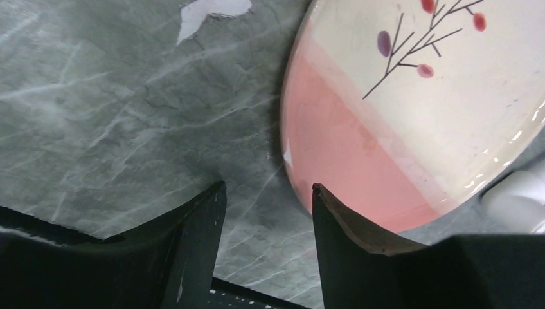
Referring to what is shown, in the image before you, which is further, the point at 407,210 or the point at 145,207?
the point at 407,210

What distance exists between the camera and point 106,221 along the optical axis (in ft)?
0.455

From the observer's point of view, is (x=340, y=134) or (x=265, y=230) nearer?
(x=340, y=134)

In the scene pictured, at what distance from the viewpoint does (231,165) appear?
0.482 feet

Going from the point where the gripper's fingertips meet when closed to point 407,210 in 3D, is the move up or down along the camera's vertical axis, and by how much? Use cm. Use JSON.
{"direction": "down", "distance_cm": 2.5}

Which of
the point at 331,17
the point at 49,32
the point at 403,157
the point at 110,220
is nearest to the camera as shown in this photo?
the point at 49,32

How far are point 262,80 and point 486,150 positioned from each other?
0.610ft

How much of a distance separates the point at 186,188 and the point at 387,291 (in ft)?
0.379

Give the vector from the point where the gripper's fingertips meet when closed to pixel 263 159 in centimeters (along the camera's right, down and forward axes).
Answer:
(-0.2, -1.5, 0.3)

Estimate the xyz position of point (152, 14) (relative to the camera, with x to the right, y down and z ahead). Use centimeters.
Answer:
(-4.6, -5.1, 10.1)

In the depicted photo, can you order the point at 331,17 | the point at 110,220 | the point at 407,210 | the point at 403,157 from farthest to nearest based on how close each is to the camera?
the point at 407,210 → the point at 403,157 → the point at 110,220 → the point at 331,17

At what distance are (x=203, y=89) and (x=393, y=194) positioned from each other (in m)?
0.147

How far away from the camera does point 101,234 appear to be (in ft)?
0.465

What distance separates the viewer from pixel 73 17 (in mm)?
94

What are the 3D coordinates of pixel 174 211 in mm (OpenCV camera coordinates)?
(-37, 21, 100)

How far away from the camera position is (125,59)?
0.346 ft

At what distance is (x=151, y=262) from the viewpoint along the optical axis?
2.49 inches

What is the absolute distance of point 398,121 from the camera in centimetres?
16.2

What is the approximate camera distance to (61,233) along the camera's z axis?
0.439 feet

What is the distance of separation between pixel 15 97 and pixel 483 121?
254 mm

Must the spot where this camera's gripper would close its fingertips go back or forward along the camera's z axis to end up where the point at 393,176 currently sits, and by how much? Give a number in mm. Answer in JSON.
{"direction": "forward", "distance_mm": 37}

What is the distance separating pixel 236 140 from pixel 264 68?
3.8 cm

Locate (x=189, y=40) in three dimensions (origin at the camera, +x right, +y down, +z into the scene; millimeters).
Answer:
(-35, -44, 110)

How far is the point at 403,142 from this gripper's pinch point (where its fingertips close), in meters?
0.091

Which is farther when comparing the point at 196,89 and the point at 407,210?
the point at 407,210

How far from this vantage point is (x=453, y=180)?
0.215m

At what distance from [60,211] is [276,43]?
12.5 centimetres
